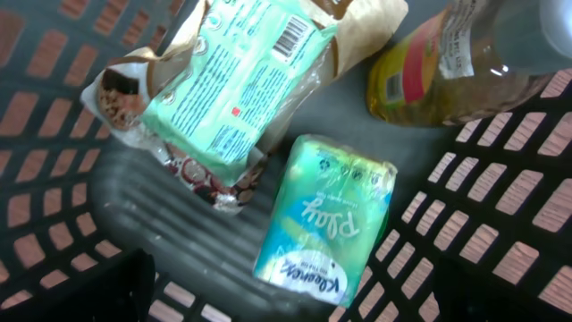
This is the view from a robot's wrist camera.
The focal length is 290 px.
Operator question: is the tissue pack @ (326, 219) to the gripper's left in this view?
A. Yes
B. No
B
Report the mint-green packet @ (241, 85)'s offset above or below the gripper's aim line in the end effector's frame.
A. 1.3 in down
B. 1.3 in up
B
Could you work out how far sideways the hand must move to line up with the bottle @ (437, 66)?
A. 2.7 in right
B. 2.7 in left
A
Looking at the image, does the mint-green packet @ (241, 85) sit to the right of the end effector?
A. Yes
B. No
B
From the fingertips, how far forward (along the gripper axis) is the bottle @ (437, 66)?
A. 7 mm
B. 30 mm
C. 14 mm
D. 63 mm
D
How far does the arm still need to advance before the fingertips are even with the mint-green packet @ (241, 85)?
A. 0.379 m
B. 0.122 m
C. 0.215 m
B
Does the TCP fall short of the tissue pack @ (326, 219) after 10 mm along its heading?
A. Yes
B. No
A
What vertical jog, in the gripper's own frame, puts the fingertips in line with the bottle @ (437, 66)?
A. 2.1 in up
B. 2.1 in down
A
